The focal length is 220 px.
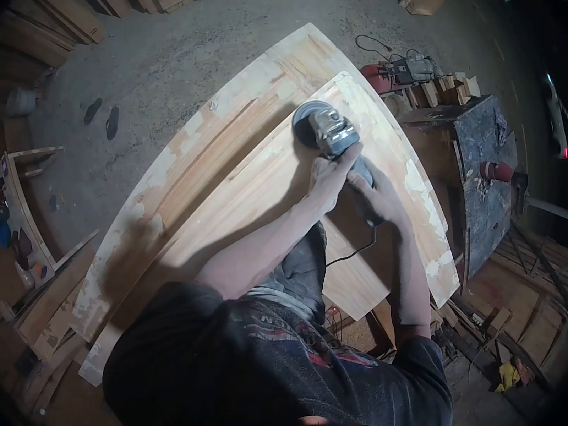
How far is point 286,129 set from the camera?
442 millimetres

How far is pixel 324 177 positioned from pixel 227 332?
29.4 cm

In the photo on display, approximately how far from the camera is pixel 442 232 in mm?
602

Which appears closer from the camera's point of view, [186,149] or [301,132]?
[301,132]

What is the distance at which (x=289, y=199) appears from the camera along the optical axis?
0.488 m

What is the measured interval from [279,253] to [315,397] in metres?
0.251

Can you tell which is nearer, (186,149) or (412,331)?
(412,331)

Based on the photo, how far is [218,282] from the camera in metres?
0.336

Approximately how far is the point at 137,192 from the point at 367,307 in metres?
1.194

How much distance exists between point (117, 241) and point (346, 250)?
99.8cm

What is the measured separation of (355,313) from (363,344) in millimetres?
1028

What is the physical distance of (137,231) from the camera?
0.725 metres

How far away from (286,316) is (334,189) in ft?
0.793

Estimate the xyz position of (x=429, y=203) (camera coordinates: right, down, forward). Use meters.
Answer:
(0.443, -0.026, 0.554)

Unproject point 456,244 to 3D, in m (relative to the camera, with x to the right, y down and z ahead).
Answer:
(1.549, 0.284, 1.483)

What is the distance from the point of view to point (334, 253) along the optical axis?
0.904m

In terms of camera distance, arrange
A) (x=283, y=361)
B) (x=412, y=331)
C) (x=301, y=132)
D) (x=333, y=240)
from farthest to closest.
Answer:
(x=333, y=240)
(x=301, y=132)
(x=412, y=331)
(x=283, y=361)

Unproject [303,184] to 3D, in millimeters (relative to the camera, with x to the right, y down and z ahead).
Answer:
(43, -64, 481)

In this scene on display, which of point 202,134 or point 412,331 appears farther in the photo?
point 202,134

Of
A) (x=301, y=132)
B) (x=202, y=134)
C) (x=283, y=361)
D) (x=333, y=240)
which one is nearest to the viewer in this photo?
(x=283, y=361)

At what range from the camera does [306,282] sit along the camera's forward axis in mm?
633

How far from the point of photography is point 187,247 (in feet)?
1.560

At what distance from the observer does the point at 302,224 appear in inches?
15.17
